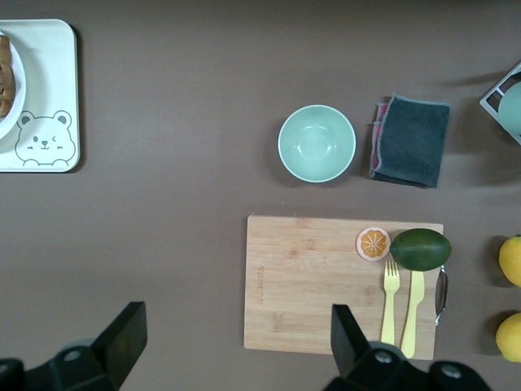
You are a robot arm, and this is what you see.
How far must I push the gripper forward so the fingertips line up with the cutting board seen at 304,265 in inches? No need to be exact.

About 14 inches along the axis.

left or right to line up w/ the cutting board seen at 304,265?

Going by the photo, right.

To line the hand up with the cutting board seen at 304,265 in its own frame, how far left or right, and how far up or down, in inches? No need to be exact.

The gripper should go 3 inches to the right and 4 inches down.

